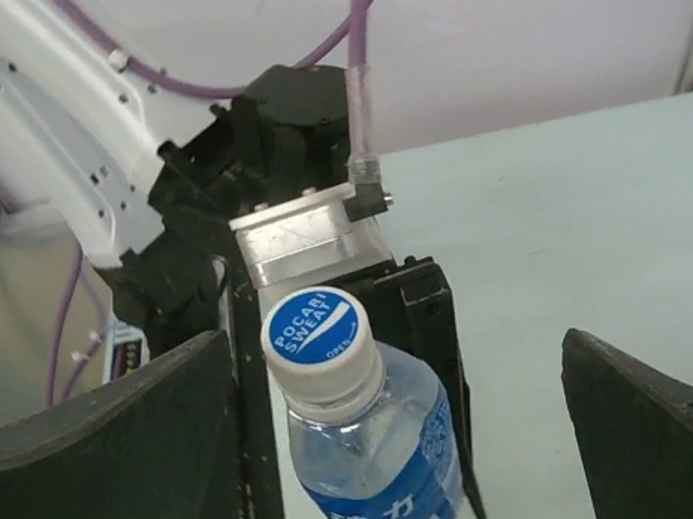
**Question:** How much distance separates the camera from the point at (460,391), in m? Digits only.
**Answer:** 0.274

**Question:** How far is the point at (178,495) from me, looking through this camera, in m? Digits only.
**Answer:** 0.116

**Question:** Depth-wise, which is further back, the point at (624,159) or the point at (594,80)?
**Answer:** point at (594,80)

